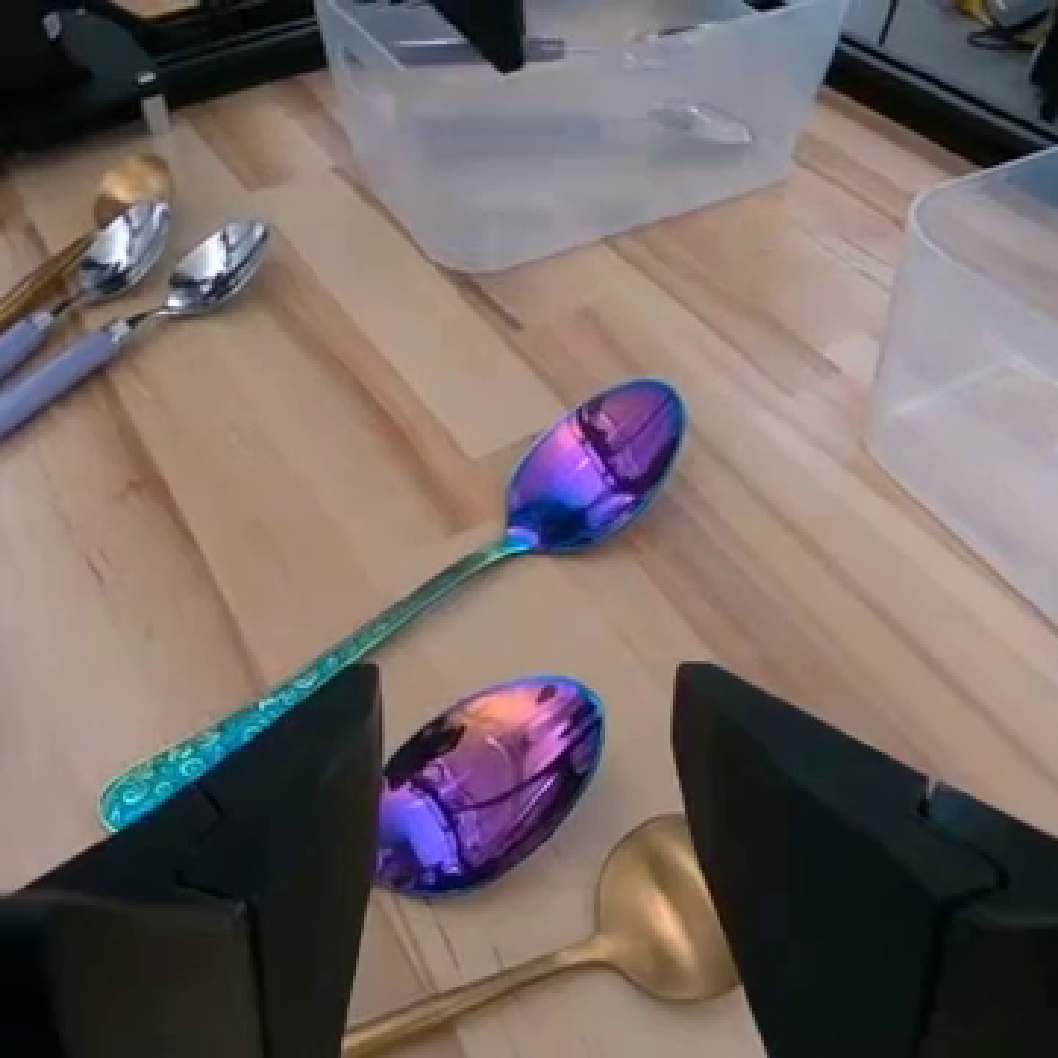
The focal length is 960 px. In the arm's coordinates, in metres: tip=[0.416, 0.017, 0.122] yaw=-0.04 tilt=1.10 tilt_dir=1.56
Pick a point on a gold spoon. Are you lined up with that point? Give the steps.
Gold spoon: pixel (612, 918)
Going straight down, the gripper lands at: (540, 1029)
Gap right in the picture ≈ 0.017 m
Gap up in the picture ≈ 0.021 m
Picture right, in the arm's axes = (cos(yaw), sin(yaw)) = (cos(-0.04), sin(-0.04)) = (0.999, -0.040)
Picture up, in the arm's axes = (-sin(yaw), cos(yaw)) = (0.040, 0.999)
Move = gap right × picture right + gap up × picture up = 0.017 × (0.999, -0.040) + 0.021 × (0.040, 0.999) = (0.018, 0.020) m
Goal = tip + move = (0.416, 0.017) + (0.018, 0.020) = (0.434, 0.037) m
Distance to move = √(0.018² + 0.020²) = 0.027 m
Lined up (within 0.02 m)? 0.027 ≥ 0.02, so no
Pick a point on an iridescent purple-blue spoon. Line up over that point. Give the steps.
Iridescent purple-blue spoon: pixel (489, 786)
Going straight down, the gripper lands at: (540, 1029)
Gap right in the picture ≈ -0.009 m
Gap up in the picture ≈ 0.045 m
Picture right, in the arm's axes = (cos(yaw), sin(yaw)) = (cos(-0.04), sin(-0.04)) = (0.999, -0.040)
Picture up, in the arm's axes = (-sin(yaw), cos(yaw)) = (0.040, 0.999)
Move = gap right × picture right + gap up × picture up = -0.009 × (0.999, -0.040) + 0.045 × (0.040, 0.999) = (-0.007, 0.045) m
Goal = tip + move = (0.416, 0.017) + (-0.007, 0.045) = (0.409, 0.062) m
Distance to move = √((-0.007)² + 0.045²) = 0.046 m
Lined up before the move (within 0.02 m)? 0.046 ≥ 0.02, so no
